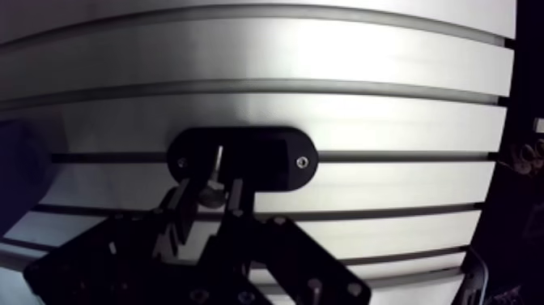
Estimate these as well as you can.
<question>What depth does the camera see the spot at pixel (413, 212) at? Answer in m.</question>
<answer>0.244 m</answer>
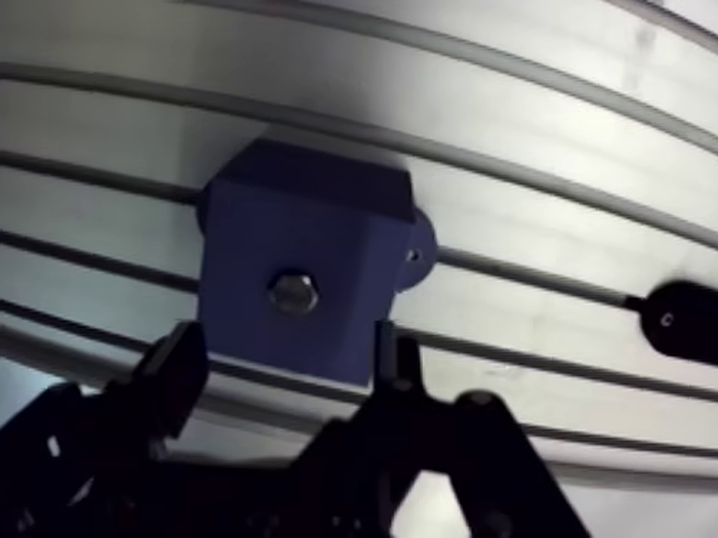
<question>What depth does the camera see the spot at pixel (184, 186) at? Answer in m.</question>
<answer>0.264 m</answer>
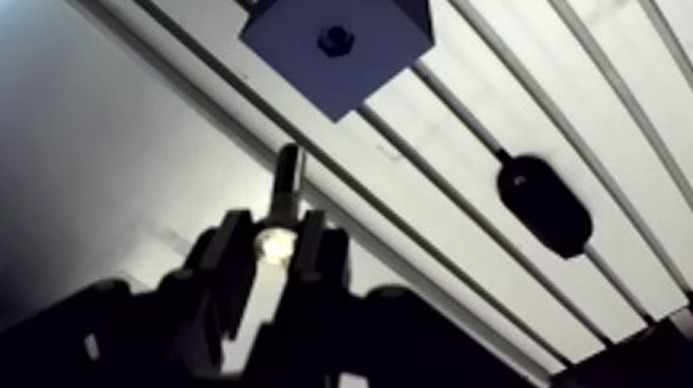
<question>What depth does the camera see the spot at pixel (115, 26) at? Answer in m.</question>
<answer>0.388 m</answer>
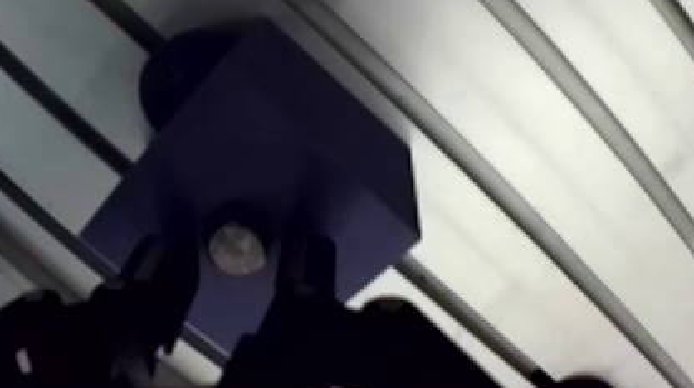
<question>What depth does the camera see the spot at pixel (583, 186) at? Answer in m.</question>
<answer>0.246 m</answer>
